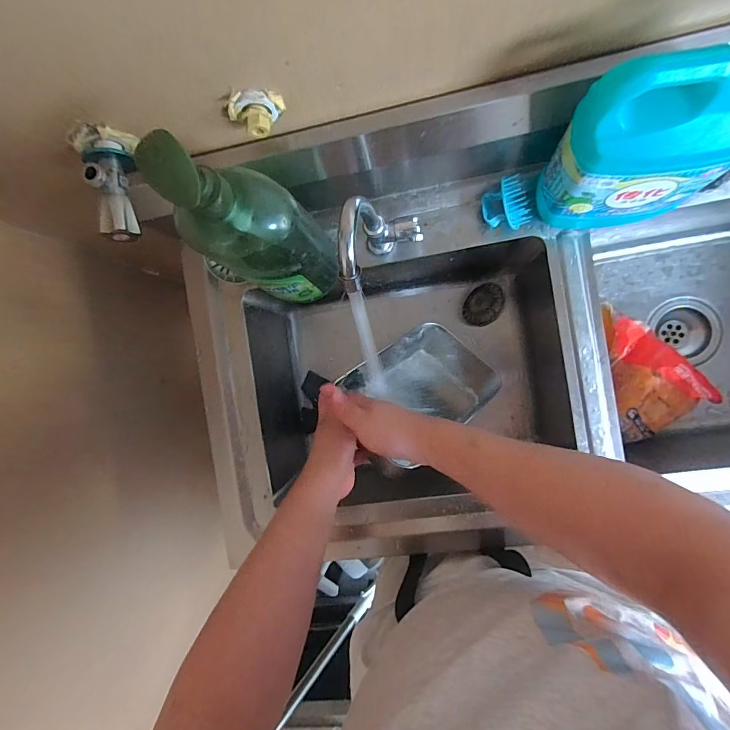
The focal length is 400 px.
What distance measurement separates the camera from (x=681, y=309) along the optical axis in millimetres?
696

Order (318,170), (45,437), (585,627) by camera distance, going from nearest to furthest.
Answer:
(585,627) → (318,170) → (45,437)

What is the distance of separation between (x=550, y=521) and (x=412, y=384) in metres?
0.34

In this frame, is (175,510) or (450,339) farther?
(175,510)

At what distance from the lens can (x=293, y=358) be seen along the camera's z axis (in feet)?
2.42

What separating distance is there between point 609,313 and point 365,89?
0.53 m

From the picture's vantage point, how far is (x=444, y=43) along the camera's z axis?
348 mm

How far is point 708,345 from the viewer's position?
68.0 centimetres

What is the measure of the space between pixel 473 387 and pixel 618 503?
349mm

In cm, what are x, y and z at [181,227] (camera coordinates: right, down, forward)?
(-15.8, -11.8, 34.6)

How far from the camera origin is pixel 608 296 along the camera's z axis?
682 mm

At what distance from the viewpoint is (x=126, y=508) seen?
68.0 cm

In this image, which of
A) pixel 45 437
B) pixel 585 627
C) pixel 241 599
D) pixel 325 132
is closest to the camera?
pixel 585 627

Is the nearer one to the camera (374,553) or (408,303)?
(374,553)

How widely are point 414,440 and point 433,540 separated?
0.21m

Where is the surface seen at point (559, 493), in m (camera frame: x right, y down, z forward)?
(0.154, 0.102, 0.318)

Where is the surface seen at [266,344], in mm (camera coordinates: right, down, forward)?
(-167, -35, 678)

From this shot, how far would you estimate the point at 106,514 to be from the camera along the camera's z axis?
65.1 centimetres

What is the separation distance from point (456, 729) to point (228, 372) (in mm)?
461

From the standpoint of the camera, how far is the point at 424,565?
507mm

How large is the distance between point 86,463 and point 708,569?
783mm

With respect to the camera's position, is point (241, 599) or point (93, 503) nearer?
point (241, 599)

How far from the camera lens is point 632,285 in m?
0.68
